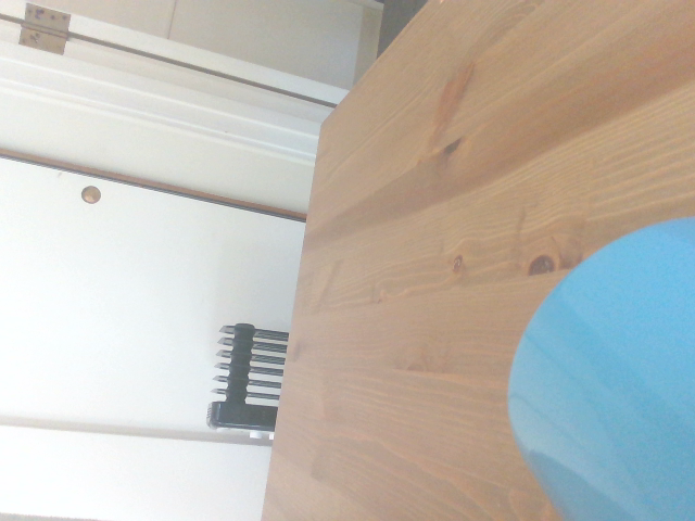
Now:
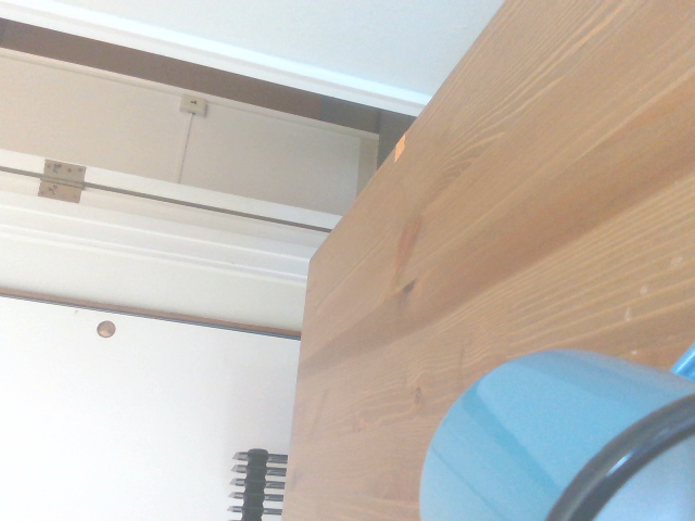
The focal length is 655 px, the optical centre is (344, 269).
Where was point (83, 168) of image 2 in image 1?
[67, 16]
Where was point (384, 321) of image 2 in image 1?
[417, 186]
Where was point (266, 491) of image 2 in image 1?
[252, 363]
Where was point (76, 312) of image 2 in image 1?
[60, 174]
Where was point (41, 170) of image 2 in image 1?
[22, 16]
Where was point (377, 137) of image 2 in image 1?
[381, 6]
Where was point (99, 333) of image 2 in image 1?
[83, 199]
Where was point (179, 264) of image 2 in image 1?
[170, 129]
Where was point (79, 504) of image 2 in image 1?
[66, 365]
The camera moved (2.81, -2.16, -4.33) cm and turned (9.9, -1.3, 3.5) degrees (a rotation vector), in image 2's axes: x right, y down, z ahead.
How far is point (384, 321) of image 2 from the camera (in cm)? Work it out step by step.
Match in image 1: (417, 186)
Lens distortion: small
Without the rotation = (417, 186) rotated by (-9.9, 1.3, -3.5) degrees = (430, 295)
Shift in x = 430 - 384 = 46 px
Pixels from centre = 430 - 344 = 86 px
Depth = (focal length · move right - pixels from centre · move ahead) / shift = (655 · 2.81 - 86 · (-4.33)) / 46 = (1840.55 - (-372.38)) / 46 = 2212.93 / 46 = 48.1 cm
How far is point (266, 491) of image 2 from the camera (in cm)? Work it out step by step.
Match in image 1: (252, 363)
Lens distortion: small
Without the rotation = (252, 363) rotated by (-9.9, 1.3, -3.5) degrees = (273, 487)
Shift in x = 273 - 266 = 7 px, too small to triangulate
Estimated depth ≈ 202.0 cm
